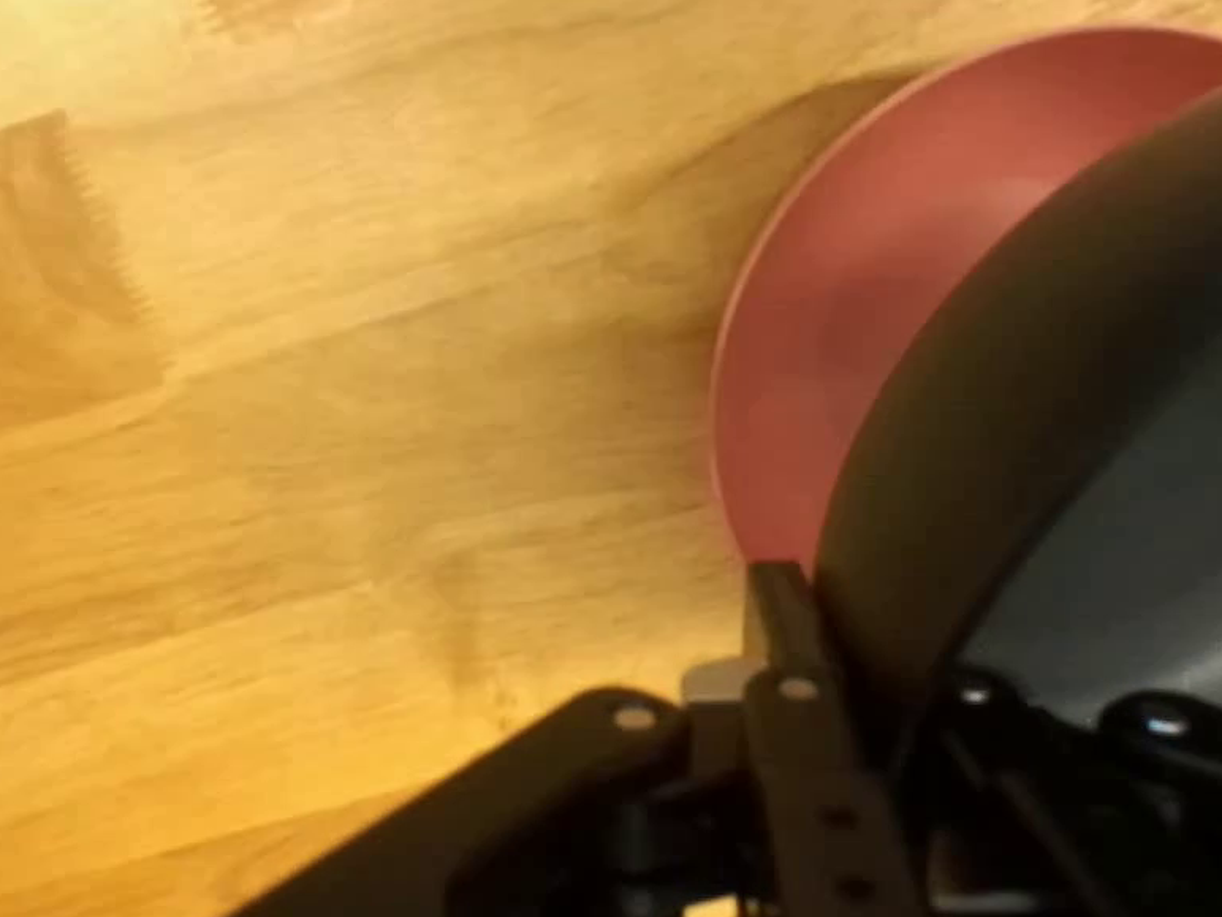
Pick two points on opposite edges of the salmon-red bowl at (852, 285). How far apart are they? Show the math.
True size ≈ 14.0 cm
Edges: (713, 474), (1118, 26)
Size in the image = √((1118 − 713)² + (474 − 26)²) = 604 px
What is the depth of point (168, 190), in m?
0.319
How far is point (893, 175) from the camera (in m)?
0.304
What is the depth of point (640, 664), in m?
0.378
